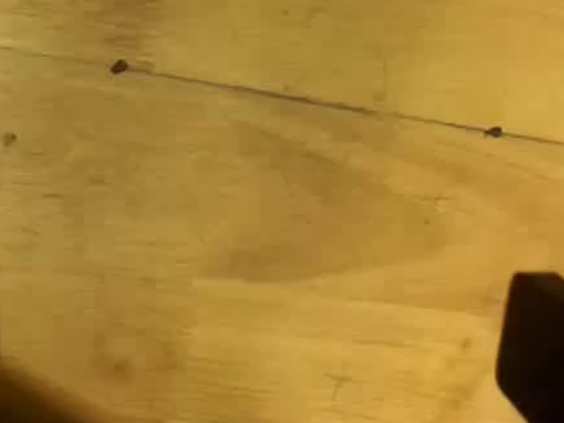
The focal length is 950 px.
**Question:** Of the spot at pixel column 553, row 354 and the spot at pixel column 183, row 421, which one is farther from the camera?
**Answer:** Of the spot at pixel column 183, row 421 and the spot at pixel column 553, row 354, the one with the larger depth is the spot at pixel column 183, row 421.

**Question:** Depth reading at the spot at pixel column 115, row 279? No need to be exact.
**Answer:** The distance from the camera to the spot at pixel column 115, row 279 is 36 cm.

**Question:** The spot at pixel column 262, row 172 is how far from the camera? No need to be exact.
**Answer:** The spot at pixel column 262, row 172 lies at roughly 36 cm from the camera.

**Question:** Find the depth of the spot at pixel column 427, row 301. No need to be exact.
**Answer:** Along the camera's viewing axis, the spot at pixel column 427, row 301 is 40 cm out.

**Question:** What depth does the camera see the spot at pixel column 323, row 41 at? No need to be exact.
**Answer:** The distance from the camera to the spot at pixel column 323, row 41 is 35 cm.

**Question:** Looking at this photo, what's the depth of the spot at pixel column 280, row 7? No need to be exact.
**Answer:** Along the camera's viewing axis, the spot at pixel column 280, row 7 is 34 cm out.

